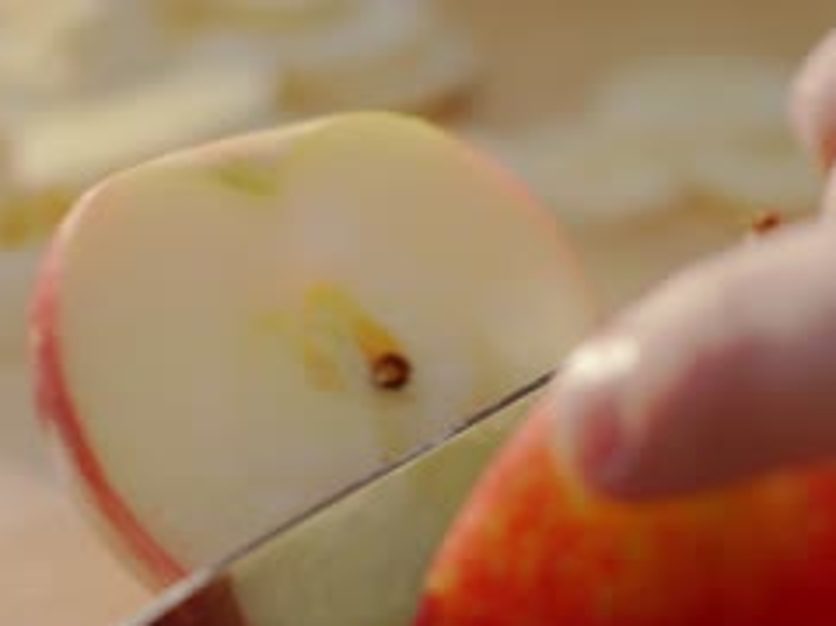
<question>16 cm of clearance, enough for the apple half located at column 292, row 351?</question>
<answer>Yes</answer>
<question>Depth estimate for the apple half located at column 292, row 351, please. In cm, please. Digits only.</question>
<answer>43.0</answer>
